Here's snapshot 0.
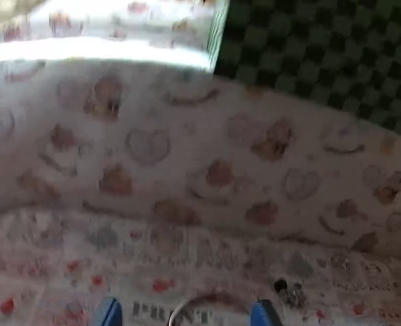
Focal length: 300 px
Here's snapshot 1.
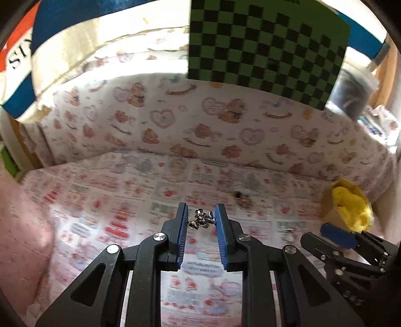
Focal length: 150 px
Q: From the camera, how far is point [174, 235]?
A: Seen from the camera, point [174, 235] lies at a depth of 0.079 m.
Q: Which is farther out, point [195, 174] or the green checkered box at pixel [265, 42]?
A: Comparing point [195, 174] with the green checkered box at pixel [265, 42], the object at greater depth is point [195, 174].
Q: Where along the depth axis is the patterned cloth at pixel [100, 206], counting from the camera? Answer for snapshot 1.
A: The distance from the camera to the patterned cloth at pixel [100, 206] is 0.185 m.
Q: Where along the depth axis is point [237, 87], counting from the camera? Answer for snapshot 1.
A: Point [237, 87] lies at roughly 0.162 m from the camera.
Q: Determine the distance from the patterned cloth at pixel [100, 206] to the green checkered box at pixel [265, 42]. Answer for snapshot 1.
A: The vector from the patterned cloth at pixel [100, 206] to the green checkered box at pixel [265, 42] has a length of 0.281 m.
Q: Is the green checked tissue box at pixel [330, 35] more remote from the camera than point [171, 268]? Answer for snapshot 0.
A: No
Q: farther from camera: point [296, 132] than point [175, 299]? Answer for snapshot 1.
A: Yes
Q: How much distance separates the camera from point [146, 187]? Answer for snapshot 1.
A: From the lens, point [146, 187] is about 0.211 m away.
